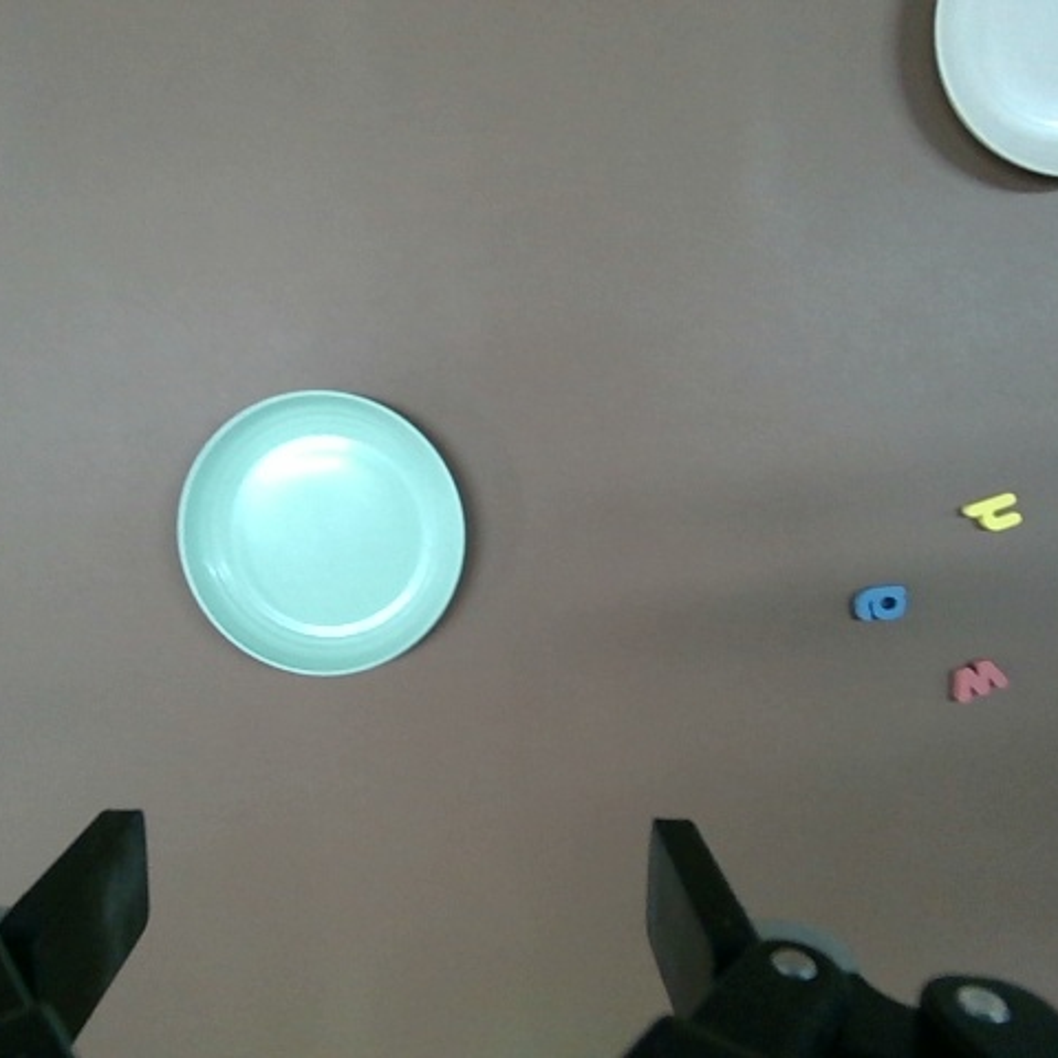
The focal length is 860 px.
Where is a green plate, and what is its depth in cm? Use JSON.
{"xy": [320, 534], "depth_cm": 61.4}
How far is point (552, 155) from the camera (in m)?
0.582
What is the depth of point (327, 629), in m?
0.621
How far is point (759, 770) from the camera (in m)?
0.632
